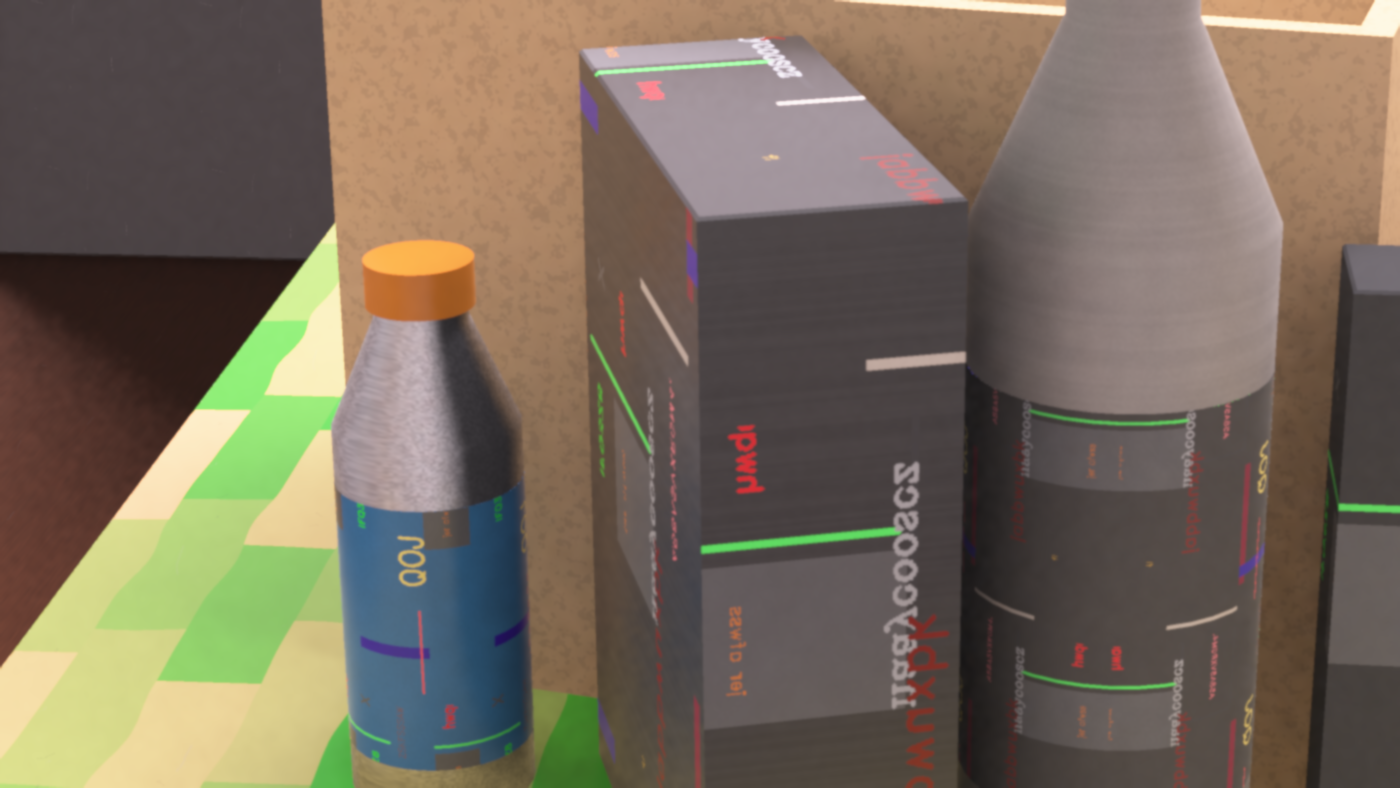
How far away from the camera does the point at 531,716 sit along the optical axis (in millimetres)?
832

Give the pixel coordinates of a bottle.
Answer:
[432,537]

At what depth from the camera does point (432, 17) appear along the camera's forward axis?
827 mm

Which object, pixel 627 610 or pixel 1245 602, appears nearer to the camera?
pixel 1245 602

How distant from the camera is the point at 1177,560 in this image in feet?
2.311

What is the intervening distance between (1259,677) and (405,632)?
0.776 feet

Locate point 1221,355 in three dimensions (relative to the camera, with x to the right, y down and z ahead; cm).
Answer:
(12.3, -0.9, 69.0)

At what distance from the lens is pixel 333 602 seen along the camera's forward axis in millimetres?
954

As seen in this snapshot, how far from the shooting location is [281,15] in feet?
10.781

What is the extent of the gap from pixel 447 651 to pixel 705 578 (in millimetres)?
154

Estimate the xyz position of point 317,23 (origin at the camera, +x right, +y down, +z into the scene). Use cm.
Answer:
(-42.9, -41.6, 328.5)

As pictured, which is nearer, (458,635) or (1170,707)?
(1170,707)

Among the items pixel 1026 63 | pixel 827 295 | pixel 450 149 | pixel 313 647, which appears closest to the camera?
pixel 827 295

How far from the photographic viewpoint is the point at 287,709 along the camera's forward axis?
2.895ft

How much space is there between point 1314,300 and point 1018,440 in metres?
0.114

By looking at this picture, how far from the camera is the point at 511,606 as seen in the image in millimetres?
809

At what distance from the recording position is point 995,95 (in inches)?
30.69

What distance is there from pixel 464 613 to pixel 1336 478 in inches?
9.28
